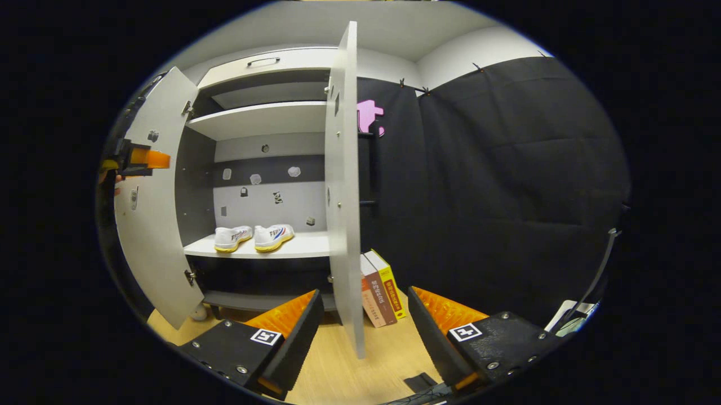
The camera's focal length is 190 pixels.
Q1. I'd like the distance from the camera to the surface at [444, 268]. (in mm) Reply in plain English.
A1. The distance between the camera and the surface at [444, 268] comes out to 968mm.

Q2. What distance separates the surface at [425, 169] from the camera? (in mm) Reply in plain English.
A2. The camera sees the surface at [425, 169] at a depth of 1039mm.

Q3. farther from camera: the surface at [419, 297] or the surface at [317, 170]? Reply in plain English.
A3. Of the surface at [419, 297] and the surface at [317, 170], the more distant from the viewpoint is the surface at [317, 170].

